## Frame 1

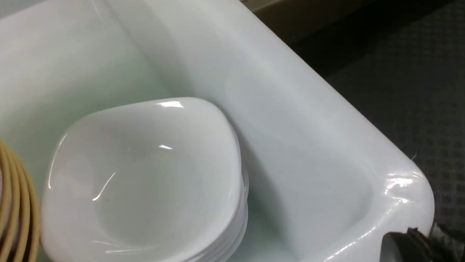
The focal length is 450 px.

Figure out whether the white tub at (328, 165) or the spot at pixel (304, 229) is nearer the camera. The white tub at (328, 165).
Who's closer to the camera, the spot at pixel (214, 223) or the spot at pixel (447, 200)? The spot at pixel (214, 223).
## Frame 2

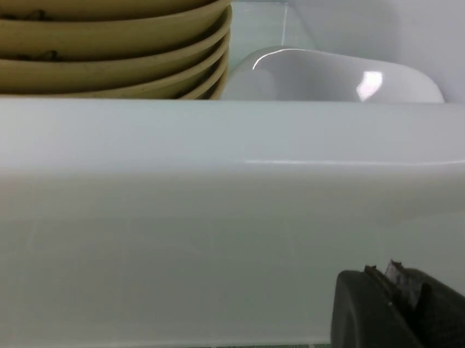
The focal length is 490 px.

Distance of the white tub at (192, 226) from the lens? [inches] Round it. About 6 inches.
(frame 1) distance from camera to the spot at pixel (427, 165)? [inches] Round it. About 14 inches.
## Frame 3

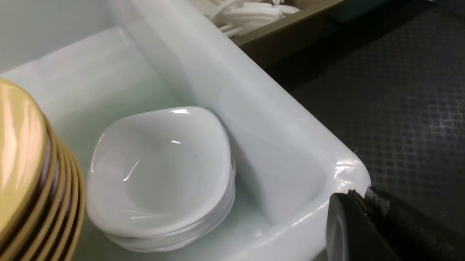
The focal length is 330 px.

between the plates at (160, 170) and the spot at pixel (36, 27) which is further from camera The spot at pixel (36, 27).
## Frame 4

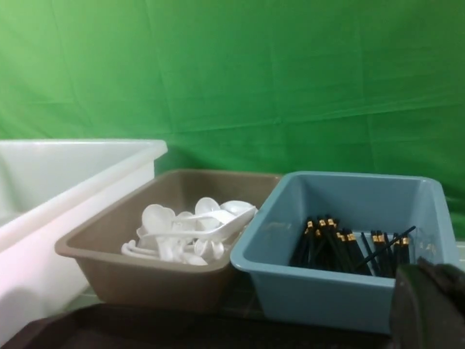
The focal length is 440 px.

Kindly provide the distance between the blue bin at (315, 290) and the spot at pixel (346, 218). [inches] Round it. About 10 inches.
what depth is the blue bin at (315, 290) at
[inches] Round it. About 17 inches.
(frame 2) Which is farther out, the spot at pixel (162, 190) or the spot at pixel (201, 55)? The spot at pixel (201, 55).
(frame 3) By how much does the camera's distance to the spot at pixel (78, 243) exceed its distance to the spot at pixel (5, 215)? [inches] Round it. About 5 inches.
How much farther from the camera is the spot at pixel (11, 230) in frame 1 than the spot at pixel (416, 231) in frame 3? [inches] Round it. 6 inches.
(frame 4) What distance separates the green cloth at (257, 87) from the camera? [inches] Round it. About 28 inches.
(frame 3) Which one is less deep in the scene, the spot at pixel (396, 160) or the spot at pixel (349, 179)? The spot at pixel (349, 179).
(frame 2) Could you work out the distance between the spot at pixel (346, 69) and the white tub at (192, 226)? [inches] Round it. About 9 inches.
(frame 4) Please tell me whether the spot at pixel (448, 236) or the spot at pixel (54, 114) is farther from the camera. The spot at pixel (54, 114).
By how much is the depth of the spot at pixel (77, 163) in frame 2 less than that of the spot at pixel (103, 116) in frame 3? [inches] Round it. 12 inches.
